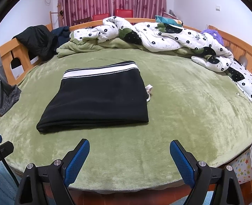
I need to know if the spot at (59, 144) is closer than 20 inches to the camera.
Yes.
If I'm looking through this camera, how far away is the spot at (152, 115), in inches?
About 11.6 inches.
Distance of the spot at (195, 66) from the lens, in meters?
About 0.576 meters.
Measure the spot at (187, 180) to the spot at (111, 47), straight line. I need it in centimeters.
About 88.0 centimeters.
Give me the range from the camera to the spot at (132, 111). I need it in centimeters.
About 26.9 centimeters.
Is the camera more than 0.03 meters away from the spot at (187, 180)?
Yes.
